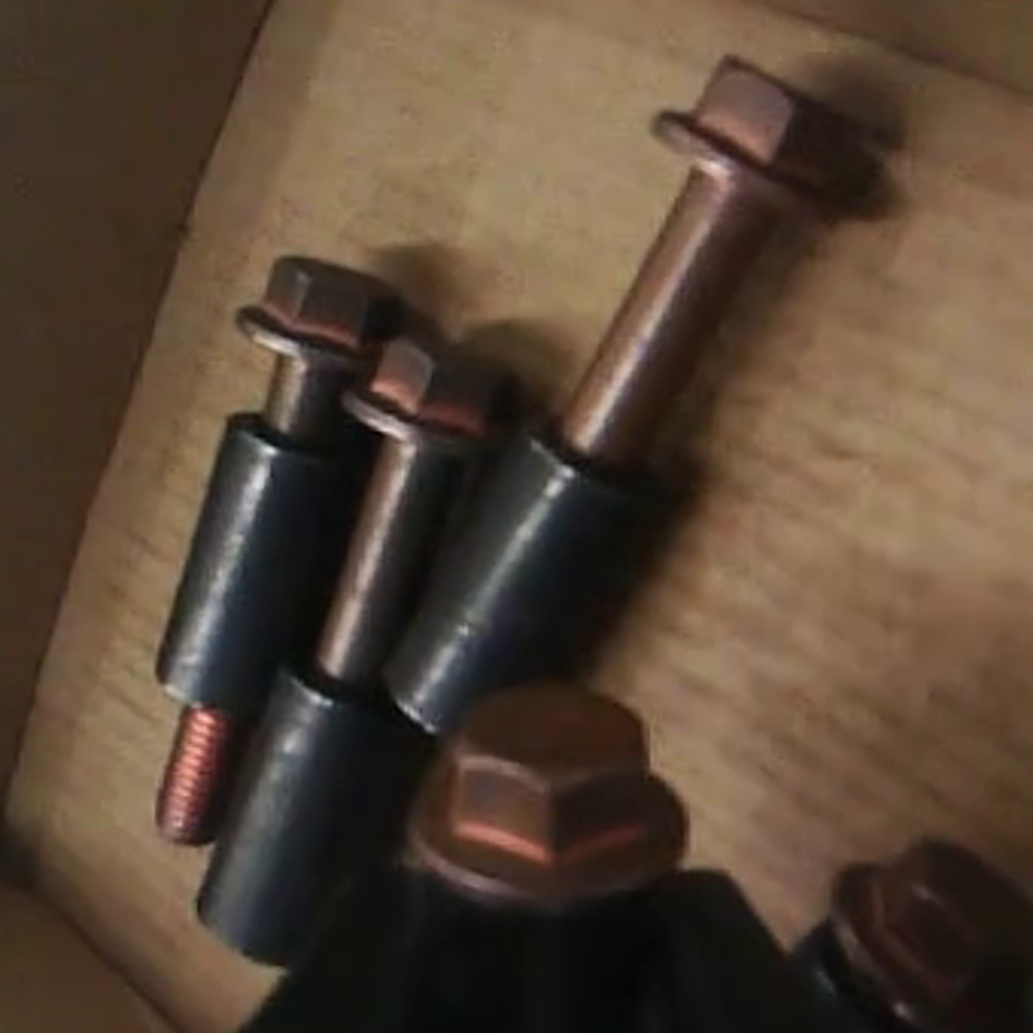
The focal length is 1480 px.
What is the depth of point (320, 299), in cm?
16.8
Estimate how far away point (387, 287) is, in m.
0.174
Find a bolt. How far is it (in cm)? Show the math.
Pixel: (548, 809)
Opposite edges: (442, 762), (681, 841)
Span in the image = √((681 − 442)² + (841 − 762)²) = 252 px
True span ≈ 1.9 cm
Distance from the camera = focal length × true span ÷ span in the image = 1480 × 1.9 ÷ 252 = 11.2 cm
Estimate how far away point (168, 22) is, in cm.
17.9
